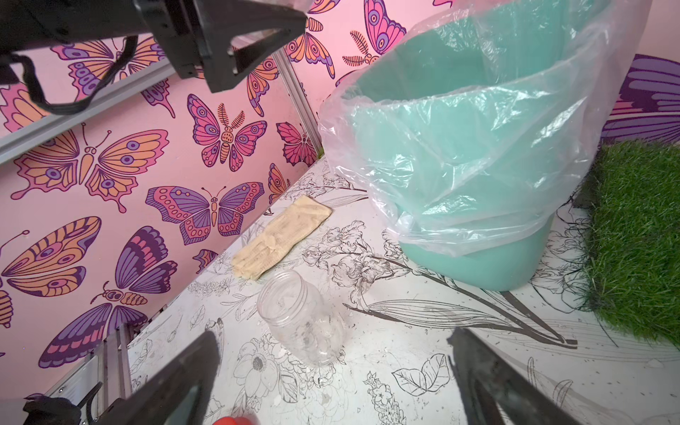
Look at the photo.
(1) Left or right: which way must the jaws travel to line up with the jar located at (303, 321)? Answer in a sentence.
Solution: Relative to the gripper, the jar located at (303, 321) is on the left.
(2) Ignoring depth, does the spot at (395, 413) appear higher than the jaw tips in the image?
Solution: No.
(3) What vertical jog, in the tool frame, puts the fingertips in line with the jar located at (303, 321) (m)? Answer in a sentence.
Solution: The gripper's vertical error to the jar located at (303, 321), expressed in its own frame, is 0.144 m down.
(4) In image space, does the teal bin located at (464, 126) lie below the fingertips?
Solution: No.
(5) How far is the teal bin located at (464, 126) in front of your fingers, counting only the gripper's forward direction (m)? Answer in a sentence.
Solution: The forward offset of the teal bin located at (464, 126) from the gripper's fingertips along the approach axis is 0.116 m.
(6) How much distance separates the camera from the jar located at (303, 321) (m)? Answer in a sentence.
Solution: The camera is separated from the jar located at (303, 321) by 0.276 m.
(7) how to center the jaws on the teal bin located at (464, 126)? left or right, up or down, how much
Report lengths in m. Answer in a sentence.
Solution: In the wrist camera view, aligning the jaws with the teal bin located at (464, 126) takes a move of 0.092 m to the right and 0.060 m up.
